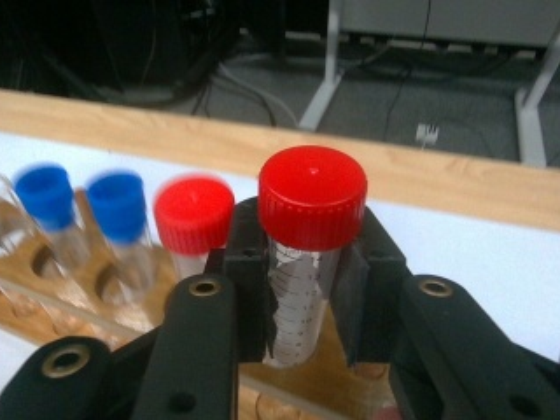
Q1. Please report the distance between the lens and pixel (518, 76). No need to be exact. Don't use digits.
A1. One hundred sixty-nine centimetres.

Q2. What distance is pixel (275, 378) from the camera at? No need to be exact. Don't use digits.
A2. Ten centimetres.

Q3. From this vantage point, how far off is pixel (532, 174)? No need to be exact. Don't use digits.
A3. Thirty-three centimetres.

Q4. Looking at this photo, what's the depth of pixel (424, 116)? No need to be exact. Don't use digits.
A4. One hundred fifty centimetres.

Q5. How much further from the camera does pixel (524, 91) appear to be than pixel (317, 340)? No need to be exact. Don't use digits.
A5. One hundred forty-three centimetres.

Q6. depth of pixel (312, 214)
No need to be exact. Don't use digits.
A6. Six centimetres.

